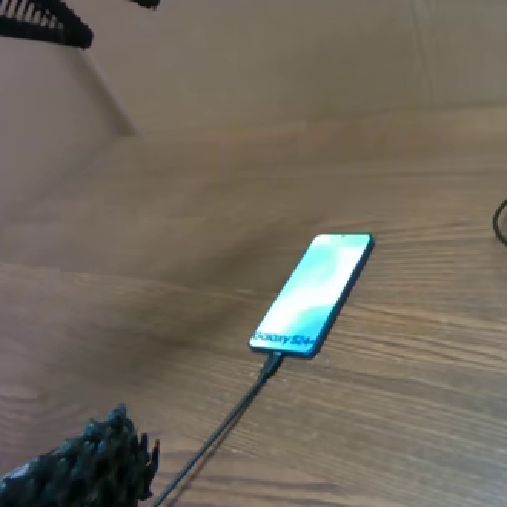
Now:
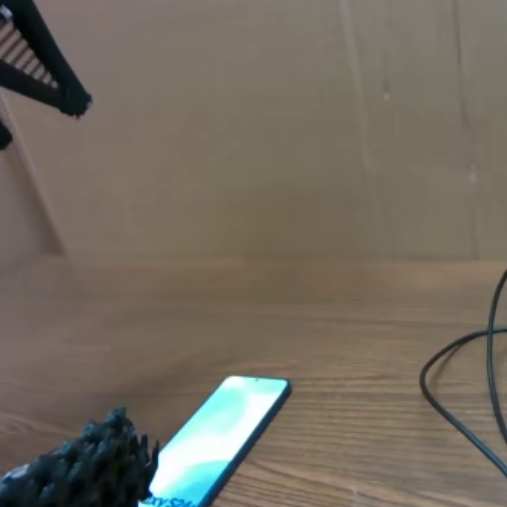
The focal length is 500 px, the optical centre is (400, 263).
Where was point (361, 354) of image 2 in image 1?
[434, 205]
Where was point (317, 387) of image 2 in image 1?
[398, 238]
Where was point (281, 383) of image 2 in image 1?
[365, 237]
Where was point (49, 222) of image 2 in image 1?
[116, 104]
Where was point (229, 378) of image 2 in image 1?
[318, 237]
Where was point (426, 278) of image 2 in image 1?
[488, 126]
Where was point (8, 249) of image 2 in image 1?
[86, 135]
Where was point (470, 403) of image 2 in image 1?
out of view
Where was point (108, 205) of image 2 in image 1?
[166, 81]
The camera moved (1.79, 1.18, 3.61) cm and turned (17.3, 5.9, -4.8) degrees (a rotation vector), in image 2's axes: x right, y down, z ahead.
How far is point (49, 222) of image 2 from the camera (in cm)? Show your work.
In image 1: (116, 104)
Lens distortion: small
With the camera's turn undone = (116, 104) rotated by (-17.3, -5.9, 4.8) degrees = (71, 230)
Parallax in x = 71 - 49 = 22 px
Pixels from centre = 71 - 400 = -329 px
Depth = (focal length · move right - pixels from centre · move ahead) / parallax = (500 · 1.79 - (-329) · 3.61) / 22 = (895 - (-1187.69)) / 22 = 2082.69 / 22 = 94.7 cm
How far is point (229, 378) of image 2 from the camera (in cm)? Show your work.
In image 1: (318, 237)
Lens distortion: small
With the camera's turn undone = (318, 237) rotated by (-17.3, -5.9, 4.8) degrees = (257, 382)
Parallax in x = 257 - 229 = 28 px
Pixels from centre = 257 - 400 = -143 px
Depth = (focal length · move right - pixels from centre · move ahead) / parallax = (500 · 1.79 - (-143) · 3.61) / 28 = (895 - (-516.23)) / 28 = 1411.23 / 28 = 50.4 cm
